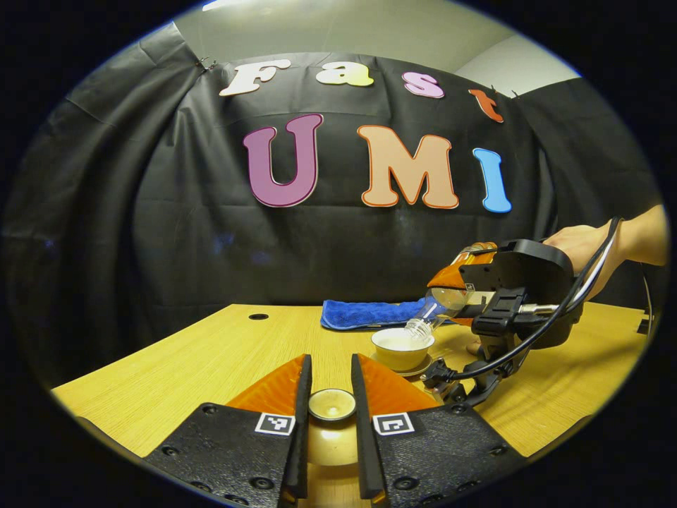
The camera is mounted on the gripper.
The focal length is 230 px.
Prompt: How far does the spot at (151, 271) lie from the point of view of this shot (centimetres)? Format: JSON
Response: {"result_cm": 50.0}

Prompt: For this image, determine the depth of the spot at (264, 343). Answer in centimetres. Format: JSON
Response: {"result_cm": 37.2}

Prompt: What's the distance to the spot at (184, 327) from the camera position (centimetres)? Format: JSON
Response: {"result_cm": 55.5}

Prompt: Would you say the spot at (400, 310) or the spot at (295, 209) is farther from the camera? Format: JSON
Response: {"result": "spot at (295, 209)"}

Prompt: If you measured straight from the spot at (241, 267) to the spot at (295, 209) with a ruler, what would you get (centimetres)? Format: JSON
Response: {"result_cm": 26.4}

Prompt: I'd like the distance from the camera to the spot at (280, 408). Answer in centimetres. Format: JSON
Response: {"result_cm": 7.6}

Prompt: Please compute the straight-line distance between the spot at (264, 343) and the spot at (280, 408). Answer in centimetres. Format: JSON
Response: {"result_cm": 33.5}

